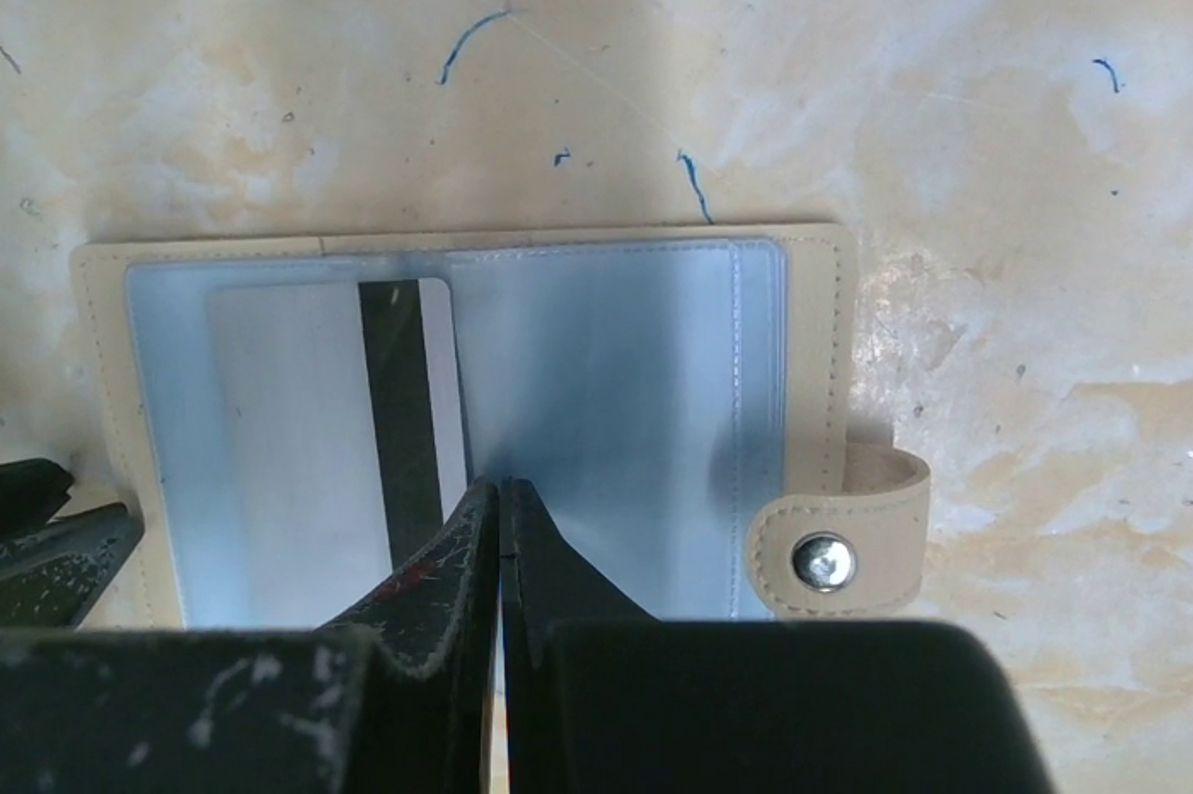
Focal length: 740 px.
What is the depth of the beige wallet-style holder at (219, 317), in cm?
16.6
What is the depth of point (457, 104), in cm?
14.2
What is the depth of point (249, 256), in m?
0.158
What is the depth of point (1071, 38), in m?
0.119
